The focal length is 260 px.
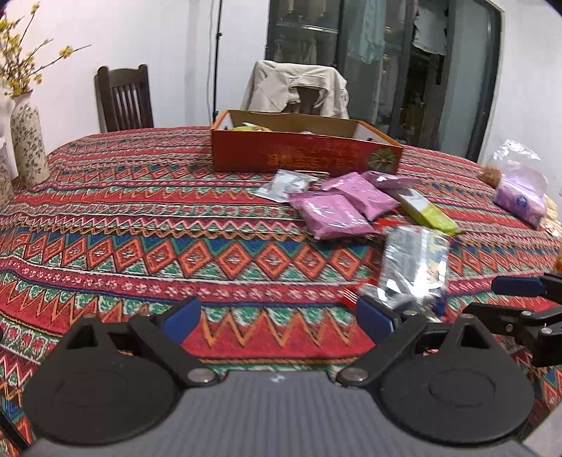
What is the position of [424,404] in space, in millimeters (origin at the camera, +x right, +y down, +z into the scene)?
(32, 38, 43)

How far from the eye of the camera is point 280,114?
56.4cm

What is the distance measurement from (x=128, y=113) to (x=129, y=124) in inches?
2.04

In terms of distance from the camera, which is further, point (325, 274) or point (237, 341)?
point (325, 274)

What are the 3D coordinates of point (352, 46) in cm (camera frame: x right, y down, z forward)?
(70.4, -178.9, 196.2)

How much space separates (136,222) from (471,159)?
299.1 cm

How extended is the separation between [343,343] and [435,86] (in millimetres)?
3906

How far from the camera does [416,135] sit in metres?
3.286

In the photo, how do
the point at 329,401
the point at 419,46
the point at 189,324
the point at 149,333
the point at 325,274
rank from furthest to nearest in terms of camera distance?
1. the point at 419,46
2. the point at 325,274
3. the point at 189,324
4. the point at 149,333
5. the point at 329,401

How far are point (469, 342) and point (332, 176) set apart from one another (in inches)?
14.89

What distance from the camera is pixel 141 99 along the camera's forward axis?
3.138 feet

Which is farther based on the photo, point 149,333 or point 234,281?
point 234,281

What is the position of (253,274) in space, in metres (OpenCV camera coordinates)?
(-0.022, 0.034, 0.227)

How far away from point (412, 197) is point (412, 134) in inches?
147.99

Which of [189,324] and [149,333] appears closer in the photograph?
[149,333]

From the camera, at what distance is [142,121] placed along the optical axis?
100.8 centimetres

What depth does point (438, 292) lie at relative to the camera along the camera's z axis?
0.181 m

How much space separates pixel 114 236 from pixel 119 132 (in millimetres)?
579

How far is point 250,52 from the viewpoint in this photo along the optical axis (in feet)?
5.101

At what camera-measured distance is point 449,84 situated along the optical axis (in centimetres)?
175.3

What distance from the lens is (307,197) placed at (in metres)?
0.313

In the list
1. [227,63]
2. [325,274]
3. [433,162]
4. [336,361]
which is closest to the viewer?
[336,361]

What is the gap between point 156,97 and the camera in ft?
3.908
